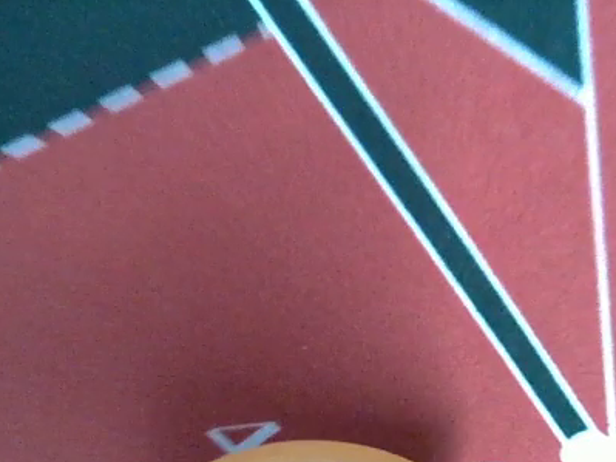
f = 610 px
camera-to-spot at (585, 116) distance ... 84 millimetres
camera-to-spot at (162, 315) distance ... 91 millimetres
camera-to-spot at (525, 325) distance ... 93 millimetres
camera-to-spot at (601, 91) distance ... 83 millimetres
